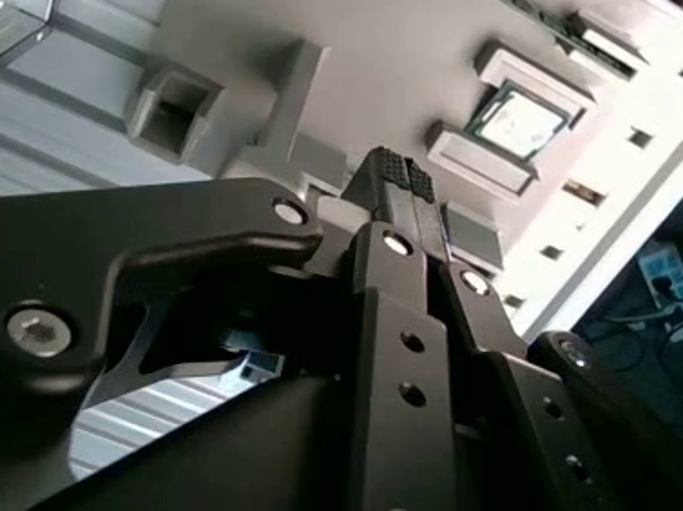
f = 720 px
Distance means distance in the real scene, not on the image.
Measured point to point, the spot at (366,499) and the spot at (147,461) are 0.021 m apart.
The spot at (595,289) lies at roughly 0.417 m from the camera.
The distance of the spot at (600,26) from the spot at (533,194) is about 0.092 m.
The image puts the spot at (615,176) at a depth of 0.378 m.
The Euclidean distance from the spot at (595,289) to the spot at (615,176) measures 0.073 m.
